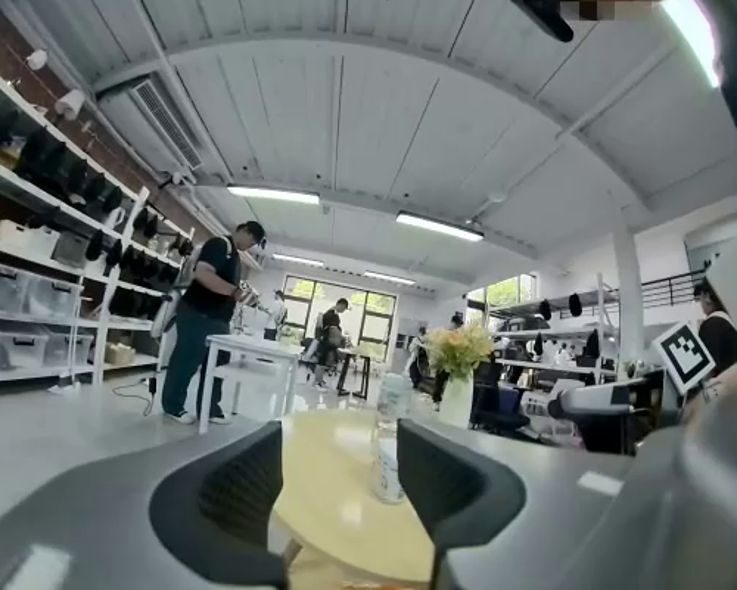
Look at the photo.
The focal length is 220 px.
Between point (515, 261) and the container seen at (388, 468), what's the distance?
4.7 m.
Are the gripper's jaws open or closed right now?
The gripper is open, with a clear gap between its two dark jaws.
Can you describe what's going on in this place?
This is a bright indoor workspace with a white ceiling, long strip lights and shelves of bins and equipment along the left wall. Several people are standing around the room, including one in a dark top beside a white table. In the foreground, a gripper faces a pale yellow table with a clear bottle and a vase of flowers.
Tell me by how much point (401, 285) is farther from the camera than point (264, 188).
3.0 m.
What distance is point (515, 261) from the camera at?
4.0 m.
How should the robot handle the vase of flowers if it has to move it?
Grip the vase gently, keep it upright
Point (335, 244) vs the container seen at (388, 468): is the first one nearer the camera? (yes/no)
No.
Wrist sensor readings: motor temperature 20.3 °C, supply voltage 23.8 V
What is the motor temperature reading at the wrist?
20.3 °C
